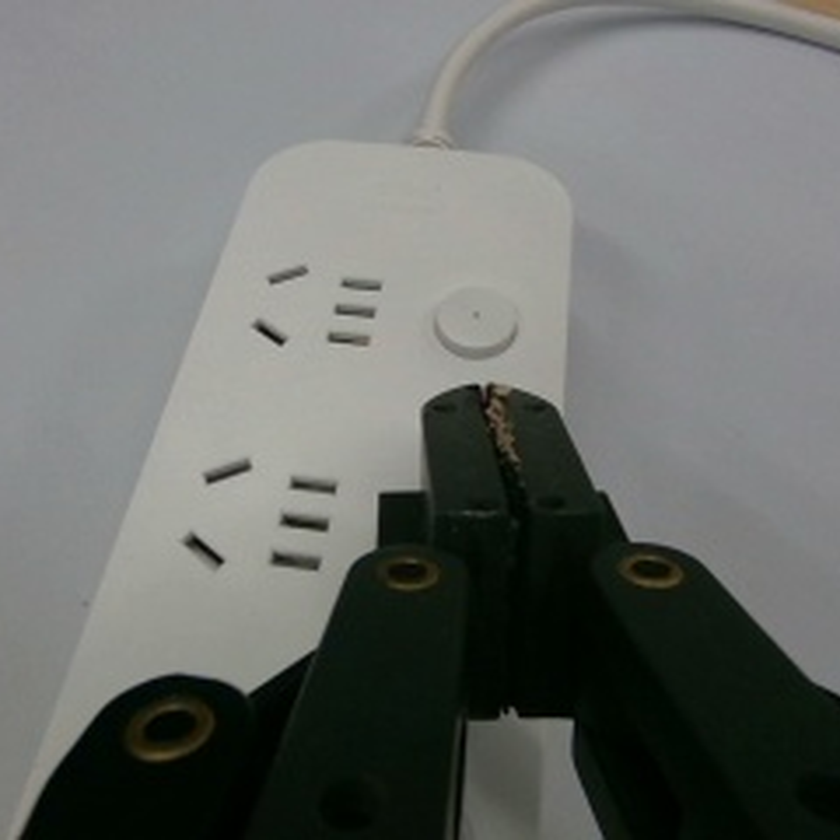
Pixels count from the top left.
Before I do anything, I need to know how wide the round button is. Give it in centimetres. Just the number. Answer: 1.4
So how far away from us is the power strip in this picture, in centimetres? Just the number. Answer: 14.2
